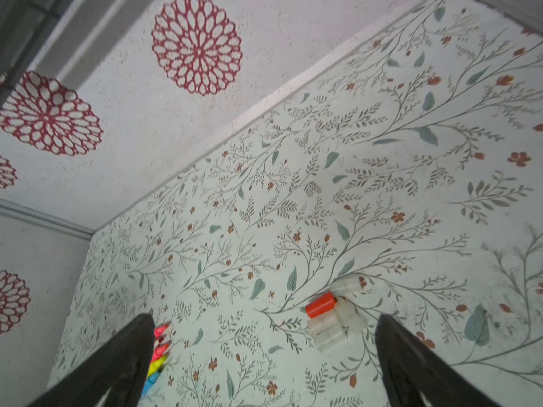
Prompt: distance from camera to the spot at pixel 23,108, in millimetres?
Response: ~466 mm

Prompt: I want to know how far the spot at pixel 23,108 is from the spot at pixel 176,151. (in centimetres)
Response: ~31.2 cm

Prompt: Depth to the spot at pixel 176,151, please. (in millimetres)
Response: ~619 mm

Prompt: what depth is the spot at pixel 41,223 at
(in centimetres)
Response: ~71.7 cm

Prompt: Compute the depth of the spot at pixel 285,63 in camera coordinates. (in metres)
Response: ~0.486 m

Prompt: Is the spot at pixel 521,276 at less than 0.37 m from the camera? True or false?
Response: true

